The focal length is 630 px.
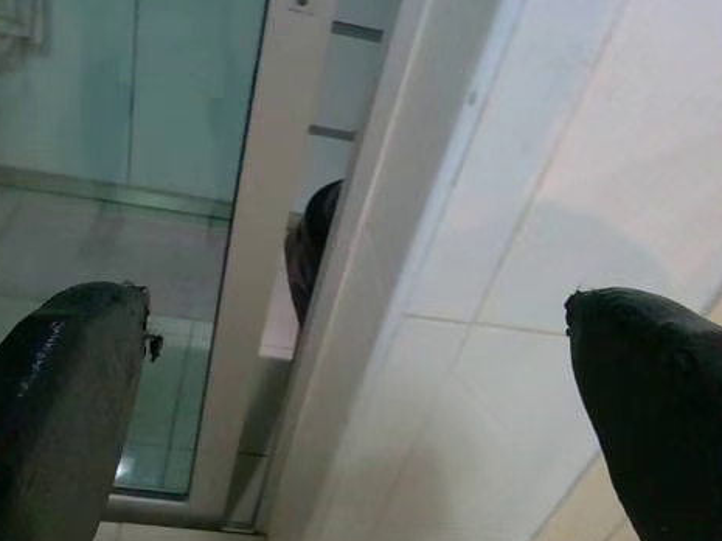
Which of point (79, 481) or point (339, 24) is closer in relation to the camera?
point (79, 481)

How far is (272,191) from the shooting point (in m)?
0.579

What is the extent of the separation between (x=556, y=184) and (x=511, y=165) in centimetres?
3.6

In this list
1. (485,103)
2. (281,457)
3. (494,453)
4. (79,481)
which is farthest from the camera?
(281,457)

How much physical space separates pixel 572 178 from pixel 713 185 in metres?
0.101

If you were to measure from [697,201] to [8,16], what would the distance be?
2.026 ft

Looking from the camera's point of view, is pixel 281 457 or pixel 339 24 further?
pixel 281 457

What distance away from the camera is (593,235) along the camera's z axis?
0.444 m

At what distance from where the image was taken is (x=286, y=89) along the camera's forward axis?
1.688 ft

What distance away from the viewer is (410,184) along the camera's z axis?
0.451 m

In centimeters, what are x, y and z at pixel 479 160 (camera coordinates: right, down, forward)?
(7.4, -6.9, 39.6)

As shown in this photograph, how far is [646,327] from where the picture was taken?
0.275ft

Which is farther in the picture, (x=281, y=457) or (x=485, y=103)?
(x=281, y=457)

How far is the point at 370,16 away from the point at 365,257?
20.0 cm

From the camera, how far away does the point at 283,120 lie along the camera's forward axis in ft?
1.747

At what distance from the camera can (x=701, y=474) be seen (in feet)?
0.242

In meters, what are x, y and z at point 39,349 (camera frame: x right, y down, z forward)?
(-0.037, 0.009, 0.070)

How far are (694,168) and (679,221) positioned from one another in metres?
0.041

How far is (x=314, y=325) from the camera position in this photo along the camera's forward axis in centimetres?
66.5

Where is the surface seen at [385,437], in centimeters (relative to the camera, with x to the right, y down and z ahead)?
(2.1, 14.6, 55.7)

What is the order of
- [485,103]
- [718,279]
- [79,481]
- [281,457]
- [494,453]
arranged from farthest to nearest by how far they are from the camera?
1. [281,457]
2. [494,453]
3. [718,279]
4. [485,103]
5. [79,481]

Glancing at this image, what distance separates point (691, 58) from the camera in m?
0.374

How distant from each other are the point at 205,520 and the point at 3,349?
2.965 ft
